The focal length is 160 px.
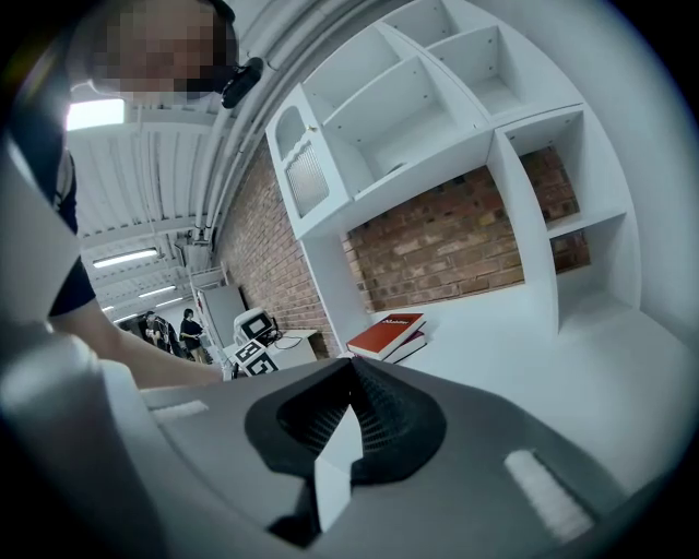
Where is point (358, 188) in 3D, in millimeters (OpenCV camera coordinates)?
(21, -283, 495)

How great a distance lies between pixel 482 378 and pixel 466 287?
15.53 inches

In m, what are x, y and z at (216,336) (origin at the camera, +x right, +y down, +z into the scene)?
(-1.743, 0.785, 1.697)

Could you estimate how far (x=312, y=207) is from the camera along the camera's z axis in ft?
1.781

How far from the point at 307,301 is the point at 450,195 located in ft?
3.599

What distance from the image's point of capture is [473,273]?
0.548 m

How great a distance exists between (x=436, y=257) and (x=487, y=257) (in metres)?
0.197

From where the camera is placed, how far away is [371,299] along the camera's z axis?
0.858 m

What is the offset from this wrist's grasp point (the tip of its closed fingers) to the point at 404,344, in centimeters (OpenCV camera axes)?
(16.5, 15.5, 35.8)

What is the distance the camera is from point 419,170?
0.363 metres

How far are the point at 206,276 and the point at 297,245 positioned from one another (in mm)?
2430

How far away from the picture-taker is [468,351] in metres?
0.366

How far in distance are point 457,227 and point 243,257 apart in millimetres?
2179

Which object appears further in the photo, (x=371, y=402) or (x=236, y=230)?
(x=236, y=230)

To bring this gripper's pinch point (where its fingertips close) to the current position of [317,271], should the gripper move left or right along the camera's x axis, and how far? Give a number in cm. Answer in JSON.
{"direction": "left", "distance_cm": 13.3}

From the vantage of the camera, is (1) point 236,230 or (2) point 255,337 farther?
(1) point 236,230

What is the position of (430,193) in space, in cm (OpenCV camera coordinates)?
(30.6, -32.0, 56.8)

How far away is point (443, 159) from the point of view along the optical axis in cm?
32.7

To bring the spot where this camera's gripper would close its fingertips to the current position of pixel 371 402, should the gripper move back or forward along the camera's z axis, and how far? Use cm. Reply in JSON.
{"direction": "back", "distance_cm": 2.6}

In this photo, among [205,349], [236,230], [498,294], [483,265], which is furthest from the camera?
[205,349]

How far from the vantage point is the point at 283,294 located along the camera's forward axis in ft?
4.612

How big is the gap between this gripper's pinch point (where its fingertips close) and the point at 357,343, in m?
0.442

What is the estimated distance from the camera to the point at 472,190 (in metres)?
0.478

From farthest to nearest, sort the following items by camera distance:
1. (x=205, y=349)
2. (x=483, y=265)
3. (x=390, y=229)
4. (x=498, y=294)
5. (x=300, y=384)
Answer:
(x=205, y=349) > (x=390, y=229) > (x=483, y=265) > (x=498, y=294) > (x=300, y=384)

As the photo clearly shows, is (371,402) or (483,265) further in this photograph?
(483,265)

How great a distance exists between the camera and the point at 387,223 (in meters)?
0.708

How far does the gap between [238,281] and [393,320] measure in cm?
241.7
